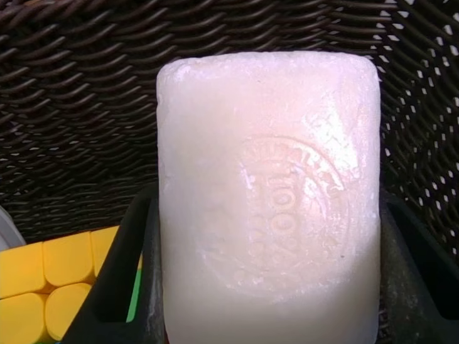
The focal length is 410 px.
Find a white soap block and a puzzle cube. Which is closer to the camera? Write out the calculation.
White soap block: pixel (266, 210), depth ≈ 10.9 cm
Puzzle cube: pixel (40, 297), depth ≈ 14.4 cm
Compare the depths: 10.9 < 14.4
Closer: white soap block
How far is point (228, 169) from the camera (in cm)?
10.9
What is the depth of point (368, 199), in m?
0.112
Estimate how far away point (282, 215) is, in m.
0.109
